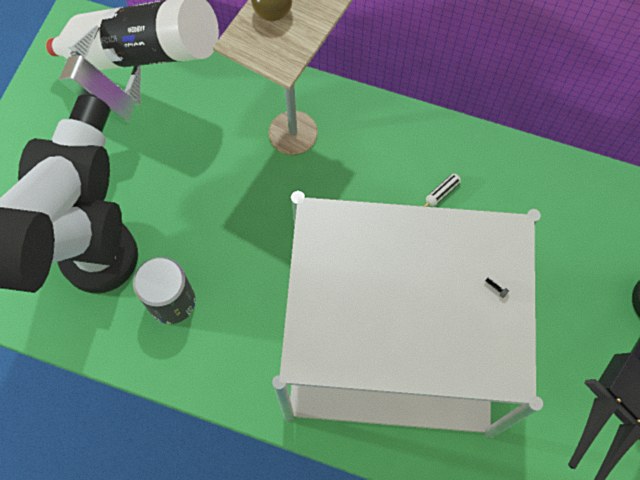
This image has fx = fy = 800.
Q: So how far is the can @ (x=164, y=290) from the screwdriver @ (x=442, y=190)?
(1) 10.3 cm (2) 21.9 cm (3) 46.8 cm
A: (3)
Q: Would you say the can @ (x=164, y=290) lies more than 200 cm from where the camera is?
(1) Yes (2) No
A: (2)
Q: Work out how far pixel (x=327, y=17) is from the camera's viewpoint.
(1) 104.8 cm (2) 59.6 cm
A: (1)
